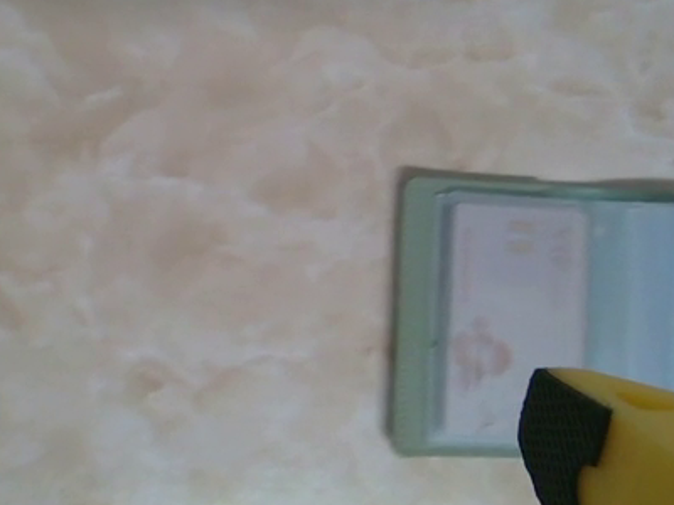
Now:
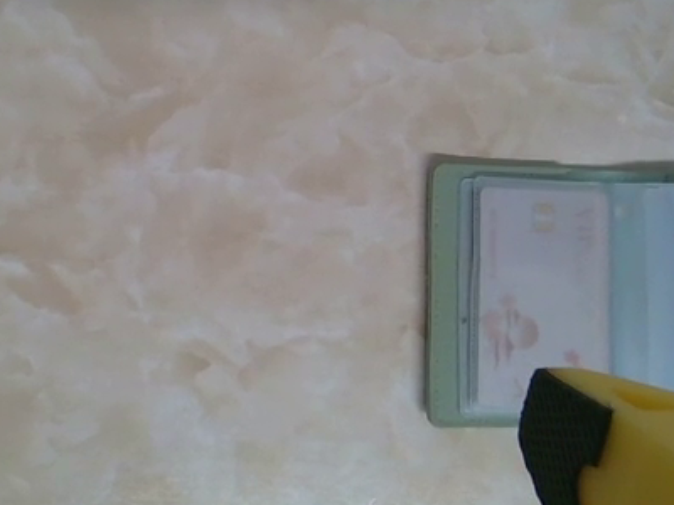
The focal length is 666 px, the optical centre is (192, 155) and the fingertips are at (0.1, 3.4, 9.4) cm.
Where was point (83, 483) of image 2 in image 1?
out of view
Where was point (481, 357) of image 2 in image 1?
[450, 383]
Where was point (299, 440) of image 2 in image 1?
[255, 466]
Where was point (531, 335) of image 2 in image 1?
[503, 361]
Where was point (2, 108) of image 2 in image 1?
out of view
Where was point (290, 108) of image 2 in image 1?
[256, 114]
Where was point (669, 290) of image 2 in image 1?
[649, 315]
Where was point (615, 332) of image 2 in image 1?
[591, 358]
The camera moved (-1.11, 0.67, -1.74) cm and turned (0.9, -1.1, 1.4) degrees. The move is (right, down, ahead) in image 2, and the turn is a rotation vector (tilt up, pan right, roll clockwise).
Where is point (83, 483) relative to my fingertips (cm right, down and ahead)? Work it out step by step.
Same point in image 1: out of view, so can't triangulate
Depth by eye ≈ 25.5 cm
Right of the camera = (x - centre x) · depth / focal length = (83 - 192) · 25.5 / 666 = -4.2 cm
Down from the camera = (y - centre y) · depth / focal length = (483 - 155) · 25.5 / 666 = 12.6 cm
Offset = (right, down, depth) - fingertips = (-4.2, 12.6, 25.5) - (0.1, 3.4, 9.4) = (-4.3, 9.2, 16.1) cm
Between the fingers? no
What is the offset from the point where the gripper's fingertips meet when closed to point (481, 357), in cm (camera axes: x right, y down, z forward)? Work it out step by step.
Same point in image 1: (450, 383)
Lens distortion: small
Without the rotation = (450, 383) rotated by (-0.9, 1.1, -1.4) degrees = (472, 390)
Disparity in y = 390 - 357 = 33 px
Pixels from centre = 390 - 155 = 235 px
Depth = (focal length · move down - pixels from centre · move ahead) / disparity = (666 · 0.67 - 235 · (-1.74)) / 33 = (446.22 - (-408.9)) / 33 = 855.12 / 33 = 25.9 cm
Right of the camera ≈ 11.3 cm
Down from the camera ≈ 8.0 cm
Offset = (right, down, depth) - fingertips = (11.3, 8.0, 25.9) - (0.1, 3.4, 9.4) = (11.2, 4.6, 16.5) cm
Between the fingers? no
